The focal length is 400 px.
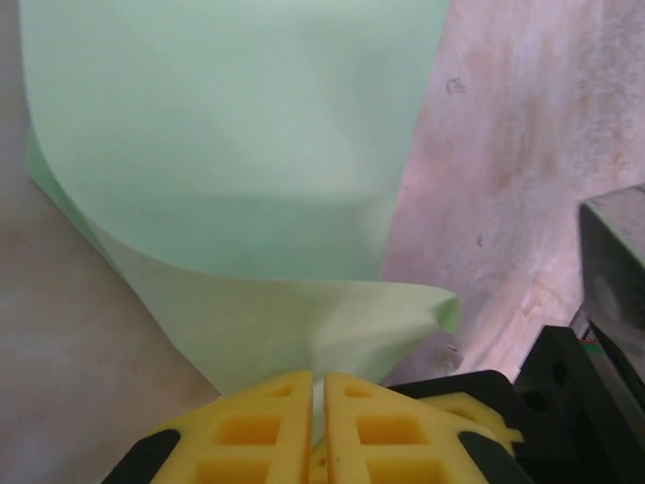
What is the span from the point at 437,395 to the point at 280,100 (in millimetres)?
88

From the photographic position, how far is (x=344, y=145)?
0.113 meters

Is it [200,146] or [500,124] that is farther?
[500,124]

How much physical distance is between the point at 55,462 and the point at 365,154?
0.104m

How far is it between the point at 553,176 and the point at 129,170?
9.67 inches

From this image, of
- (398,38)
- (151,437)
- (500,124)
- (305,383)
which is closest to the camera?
(151,437)

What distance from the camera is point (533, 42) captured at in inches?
7.49

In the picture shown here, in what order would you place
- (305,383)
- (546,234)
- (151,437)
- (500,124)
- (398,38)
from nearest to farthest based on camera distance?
(151,437)
(305,383)
(398,38)
(500,124)
(546,234)

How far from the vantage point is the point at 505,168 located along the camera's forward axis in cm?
19.0

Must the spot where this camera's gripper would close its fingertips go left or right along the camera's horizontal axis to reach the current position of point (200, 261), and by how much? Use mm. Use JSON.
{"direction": "left", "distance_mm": 26}

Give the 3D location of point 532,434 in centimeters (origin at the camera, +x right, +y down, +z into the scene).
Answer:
(5.4, 4.7, 9.7)

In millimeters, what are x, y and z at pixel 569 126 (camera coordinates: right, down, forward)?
(160, -75, 247)

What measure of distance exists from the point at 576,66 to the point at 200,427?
0.933ft

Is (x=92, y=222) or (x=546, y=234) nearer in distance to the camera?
(x=92, y=222)

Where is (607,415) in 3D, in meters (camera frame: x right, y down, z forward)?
(0.070, 0.041, 0.094)

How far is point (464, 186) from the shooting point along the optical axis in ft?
0.539

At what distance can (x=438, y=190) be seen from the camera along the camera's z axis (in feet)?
0.498

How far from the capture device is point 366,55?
0.372 ft

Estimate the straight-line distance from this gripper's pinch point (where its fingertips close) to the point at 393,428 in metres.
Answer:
0.026

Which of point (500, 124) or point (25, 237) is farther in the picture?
point (500, 124)

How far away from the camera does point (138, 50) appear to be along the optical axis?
0.239ft

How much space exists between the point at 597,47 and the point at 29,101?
12.68 inches

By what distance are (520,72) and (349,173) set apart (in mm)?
126

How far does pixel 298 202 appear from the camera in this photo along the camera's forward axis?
0.344 feet

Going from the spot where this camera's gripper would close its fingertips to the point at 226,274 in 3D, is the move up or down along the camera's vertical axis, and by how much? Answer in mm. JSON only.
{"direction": "up", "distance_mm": 27}

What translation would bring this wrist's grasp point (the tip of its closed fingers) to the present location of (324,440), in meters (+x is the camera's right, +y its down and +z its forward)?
(0.001, 0.019, 0.014)

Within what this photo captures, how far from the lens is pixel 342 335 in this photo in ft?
0.348
